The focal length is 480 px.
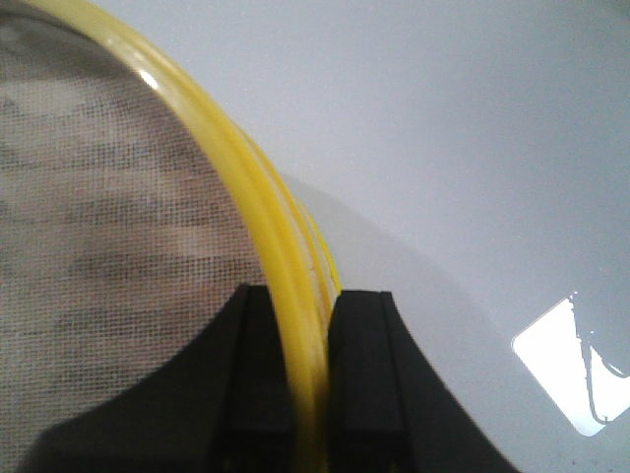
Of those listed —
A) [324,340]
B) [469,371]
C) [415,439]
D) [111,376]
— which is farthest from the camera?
[469,371]

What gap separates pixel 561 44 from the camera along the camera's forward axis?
23.9 centimetres

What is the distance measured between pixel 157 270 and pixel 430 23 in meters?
0.18

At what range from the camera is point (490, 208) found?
22.8 cm

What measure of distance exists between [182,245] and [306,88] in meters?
0.12

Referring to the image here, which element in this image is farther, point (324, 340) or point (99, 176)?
point (99, 176)

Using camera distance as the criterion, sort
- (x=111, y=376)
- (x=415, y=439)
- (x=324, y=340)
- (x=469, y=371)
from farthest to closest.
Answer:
1. (x=469, y=371)
2. (x=111, y=376)
3. (x=324, y=340)
4. (x=415, y=439)

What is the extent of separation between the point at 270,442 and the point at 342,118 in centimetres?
18.9

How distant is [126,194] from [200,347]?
0.09 m

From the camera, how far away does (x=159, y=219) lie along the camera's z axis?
0.15 m

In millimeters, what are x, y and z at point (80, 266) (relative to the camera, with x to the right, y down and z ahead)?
(-76, 17, 158)

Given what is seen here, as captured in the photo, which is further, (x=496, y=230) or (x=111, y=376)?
(x=496, y=230)

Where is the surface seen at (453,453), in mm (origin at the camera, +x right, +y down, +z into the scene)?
(19, 33, 67)

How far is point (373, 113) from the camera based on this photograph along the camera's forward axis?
24.0 cm

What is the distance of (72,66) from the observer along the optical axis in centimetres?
14.8

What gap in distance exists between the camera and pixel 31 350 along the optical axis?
0.510ft

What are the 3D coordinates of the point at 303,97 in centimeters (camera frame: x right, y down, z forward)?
(-0.6, -6.0, 24.5)

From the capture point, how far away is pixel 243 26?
0.25m

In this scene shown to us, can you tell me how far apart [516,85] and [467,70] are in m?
0.03

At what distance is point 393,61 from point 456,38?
33 millimetres

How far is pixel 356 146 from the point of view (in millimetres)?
238

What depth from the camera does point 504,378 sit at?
21.4cm

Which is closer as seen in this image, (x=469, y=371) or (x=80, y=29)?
(x=80, y=29)
